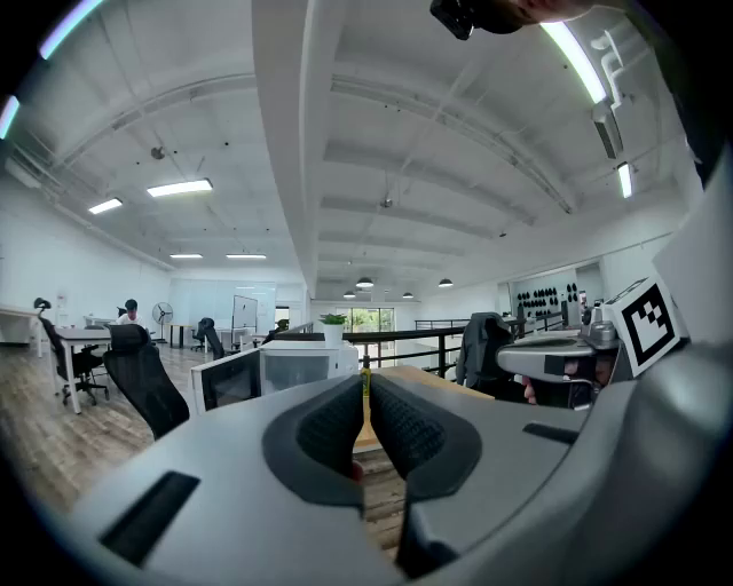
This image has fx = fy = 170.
Relative to the camera, the point at (x=247, y=232) sits at a depth of 4.89 m.
The vector from the microwave @ (x=301, y=367) to the point at (x=322, y=160) has a length of 3.17 m.
The depth of the microwave @ (x=301, y=367) is 0.75 m.
The straight-line distance between the point at (x=320, y=307) and the point at (x=401, y=228) is 4.21 m.
From where the picture was taken, the point at (x=300, y=240) is about 2.38 m away.
